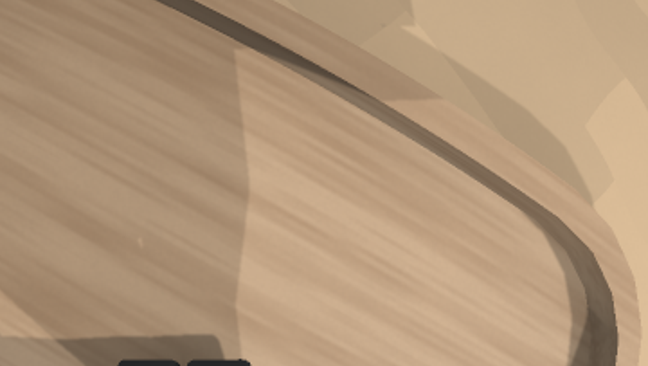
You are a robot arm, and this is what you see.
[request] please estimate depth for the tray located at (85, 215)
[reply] 86 mm.
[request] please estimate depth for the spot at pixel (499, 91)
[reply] 104 mm.
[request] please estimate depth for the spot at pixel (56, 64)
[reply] 87 mm.
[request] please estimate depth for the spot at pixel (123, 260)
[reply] 87 mm.
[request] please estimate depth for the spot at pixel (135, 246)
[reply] 87 mm.
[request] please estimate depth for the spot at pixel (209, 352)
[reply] 88 mm.
